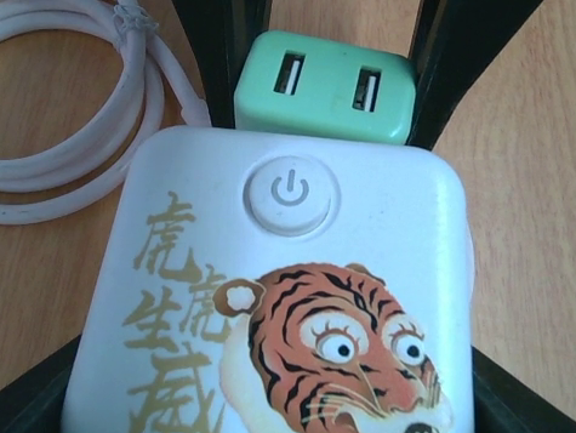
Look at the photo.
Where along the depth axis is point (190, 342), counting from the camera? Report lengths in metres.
0.066
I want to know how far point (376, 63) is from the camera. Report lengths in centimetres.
10.7
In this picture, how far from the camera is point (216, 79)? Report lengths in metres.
0.110
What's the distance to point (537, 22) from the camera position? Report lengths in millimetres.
211
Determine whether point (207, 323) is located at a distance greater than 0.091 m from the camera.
No.
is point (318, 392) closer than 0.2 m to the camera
Yes.
